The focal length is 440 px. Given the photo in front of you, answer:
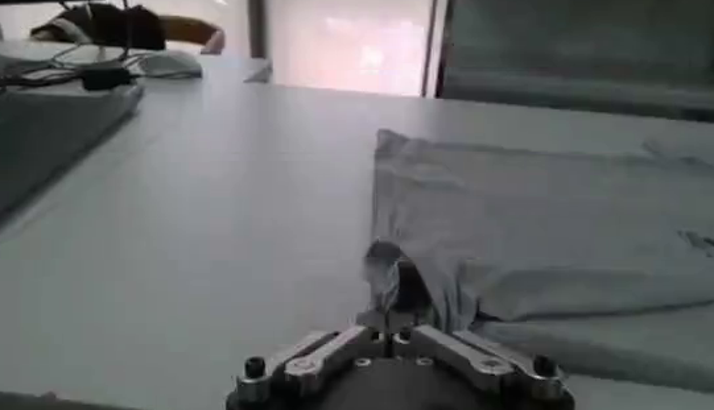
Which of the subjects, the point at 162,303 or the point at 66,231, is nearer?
the point at 162,303

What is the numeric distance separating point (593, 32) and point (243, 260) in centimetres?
155.0

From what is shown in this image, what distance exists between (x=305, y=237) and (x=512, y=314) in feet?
0.51

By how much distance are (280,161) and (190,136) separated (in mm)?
126

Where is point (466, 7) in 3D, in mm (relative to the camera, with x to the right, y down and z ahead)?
(362, -653, 1440)

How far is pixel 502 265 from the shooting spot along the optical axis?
0.27m

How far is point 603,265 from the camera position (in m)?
0.30

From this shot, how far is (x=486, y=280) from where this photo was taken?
259 millimetres

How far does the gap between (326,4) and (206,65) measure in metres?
1.04

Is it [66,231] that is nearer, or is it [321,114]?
[66,231]

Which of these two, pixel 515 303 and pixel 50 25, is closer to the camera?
pixel 515 303

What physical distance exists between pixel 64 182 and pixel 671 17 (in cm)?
171.9

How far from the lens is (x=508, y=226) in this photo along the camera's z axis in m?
0.35

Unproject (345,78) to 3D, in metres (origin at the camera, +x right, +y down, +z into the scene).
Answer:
(-0.049, -0.527, 1.822)

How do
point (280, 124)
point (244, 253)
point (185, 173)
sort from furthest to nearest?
point (280, 124), point (185, 173), point (244, 253)

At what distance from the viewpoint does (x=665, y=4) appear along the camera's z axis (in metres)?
1.37

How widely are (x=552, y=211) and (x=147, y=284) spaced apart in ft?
1.04

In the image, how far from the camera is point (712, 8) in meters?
1.37

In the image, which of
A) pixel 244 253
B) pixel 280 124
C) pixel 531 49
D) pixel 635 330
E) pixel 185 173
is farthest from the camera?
pixel 531 49

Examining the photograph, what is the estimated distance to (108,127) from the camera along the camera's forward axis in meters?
0.48

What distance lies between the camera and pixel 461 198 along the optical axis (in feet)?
1.26

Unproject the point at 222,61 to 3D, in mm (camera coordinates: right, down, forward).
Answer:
(-263, -282, 857)

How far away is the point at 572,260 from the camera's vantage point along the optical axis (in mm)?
308
